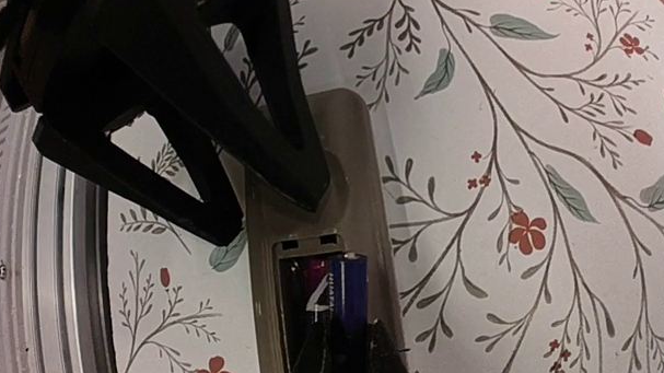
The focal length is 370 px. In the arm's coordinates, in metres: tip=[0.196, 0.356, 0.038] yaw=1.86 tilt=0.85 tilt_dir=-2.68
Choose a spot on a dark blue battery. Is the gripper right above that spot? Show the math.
Dark blue battery: pixel (350, 286)
Spot straight below the gripper: (348, 334)
Error right in the image ~ 0.002 m
Error up in the image ~ 0.014 m
Image right, in the arm's axes = (cos(yaw), sin(yaw)) = (cos(1.86), sin(1.86)) = (-0.285, 0.958)
Image up, in the arm's axes = (-sin(yaw), cos(yaw)) = (-0.958, -0.285)
Move = error right * image right + error up * image up = 0.002 * (-0.285, 0.958) + 0.014 * (-0.958, -0.285) = (-0.014, -0.002) m
Target = tip + move = (0.196, 0.356) + (-0.014, -0.002) = (0.182, 0.354) m
Distance to move = sqrt((-0.014)**2 + (-0.002)**2) = 0.014 m
Lined up (within 0.02 m)? 0.014 < 0.02, so yes
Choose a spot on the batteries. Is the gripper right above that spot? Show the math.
Batteries: pixel (312, 274)
Spot straight below the gripper: (348, 334)
Error right in the image ~ -0.013 m
Error up in the image ~ 0.019 m
Image right, in the arm's axes = (cos(yaw), sin(yaw)) = (cos(1.86), sin(1.86)) = (-0.285, 0.958)
Image up, in the arm's axes = (-sin(yaw), cos(yaw)) = (-0.958, -0.285)
Move = error right * image right + error up * image up = -0.013 * (-0.285, 0.958) + 0.019 * (-0.958, -0.285) = (-0.014, -0.018) m
Target = tip + move = (0.196, 0.356) + (-0.014, -0.018) = (0.182, 0.338) m
Distance to move = sqrt((-0.014)**2 + (-0.018)**2) = 0.023 m
Lined up (within 0.02 m)? 0.023 >= 0.02, so no
